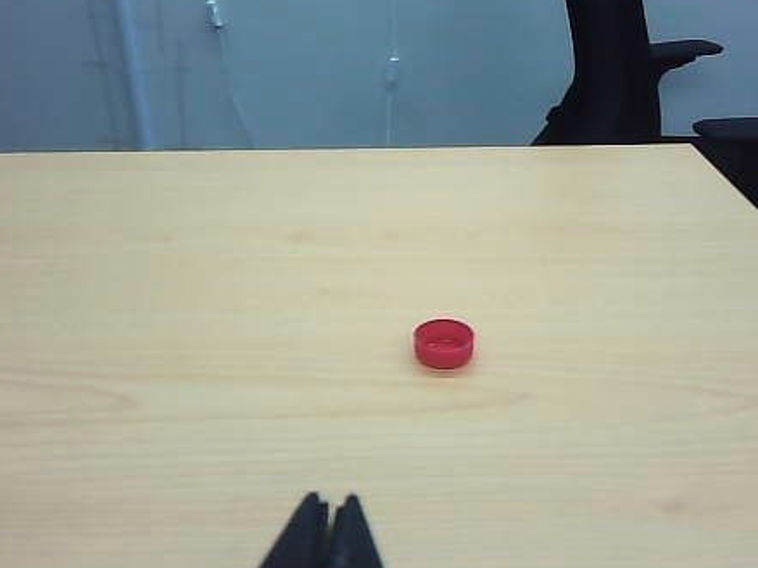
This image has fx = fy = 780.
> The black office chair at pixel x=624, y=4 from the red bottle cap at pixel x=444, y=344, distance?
~953 mm.
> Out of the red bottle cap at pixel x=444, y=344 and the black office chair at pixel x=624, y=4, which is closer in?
The red bottle cap.
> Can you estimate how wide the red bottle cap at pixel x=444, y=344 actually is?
~33 mm.
